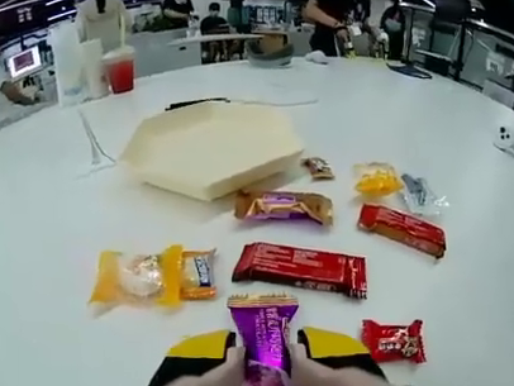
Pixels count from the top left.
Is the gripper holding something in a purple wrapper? Yes, it is.
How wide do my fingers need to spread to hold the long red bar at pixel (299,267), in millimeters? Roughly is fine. 28
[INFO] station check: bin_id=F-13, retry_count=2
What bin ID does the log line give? F-13
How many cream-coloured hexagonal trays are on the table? There is one cream-coloured hexagonal tray on the table.
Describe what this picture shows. A gripper holds a purple-wrapped snack over a white table with several other wrapped snacks and a cream-coloured tray, while people stand and sit in the background.
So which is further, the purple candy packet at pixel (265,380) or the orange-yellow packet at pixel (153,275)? orange-yellow packet
